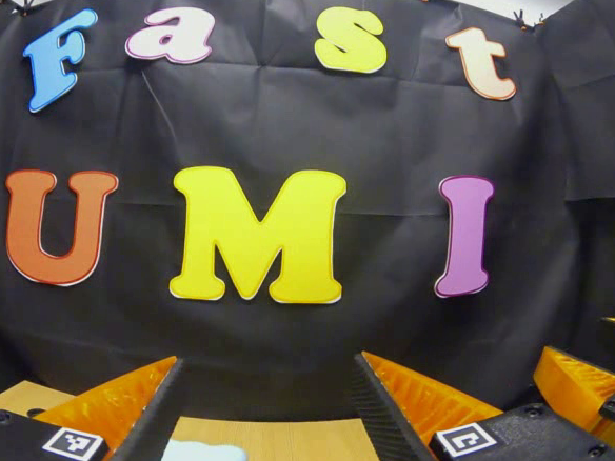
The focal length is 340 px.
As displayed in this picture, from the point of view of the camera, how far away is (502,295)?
0.71 meters

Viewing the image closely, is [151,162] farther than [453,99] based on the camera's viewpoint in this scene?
No

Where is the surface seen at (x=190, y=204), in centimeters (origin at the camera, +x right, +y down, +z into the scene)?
(-22.8, -5.6, 62.6)

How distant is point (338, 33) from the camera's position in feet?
2.26

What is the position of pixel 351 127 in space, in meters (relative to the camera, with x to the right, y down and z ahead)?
(0.096, -0.246, 0.682)

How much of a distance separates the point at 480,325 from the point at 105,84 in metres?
1.08

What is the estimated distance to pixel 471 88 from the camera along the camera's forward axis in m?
0.73

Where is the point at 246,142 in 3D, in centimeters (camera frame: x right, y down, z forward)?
(-11.9, -20.0, 64.7)

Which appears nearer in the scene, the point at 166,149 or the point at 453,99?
the point at 166,149

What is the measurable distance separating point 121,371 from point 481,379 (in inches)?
33.60

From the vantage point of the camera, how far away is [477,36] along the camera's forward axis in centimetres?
74.2

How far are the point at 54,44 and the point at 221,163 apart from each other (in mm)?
642

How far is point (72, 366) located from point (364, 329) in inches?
26.18

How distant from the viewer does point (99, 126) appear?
1.962 ft

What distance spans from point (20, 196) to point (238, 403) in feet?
2.38

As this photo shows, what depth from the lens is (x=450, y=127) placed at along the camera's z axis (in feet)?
2.35

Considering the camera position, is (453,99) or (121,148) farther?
(453,99)

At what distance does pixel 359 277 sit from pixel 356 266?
25mm

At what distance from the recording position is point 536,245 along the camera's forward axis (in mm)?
713

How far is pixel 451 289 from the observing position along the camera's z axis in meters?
0.69

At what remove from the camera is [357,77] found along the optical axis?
68.9cm
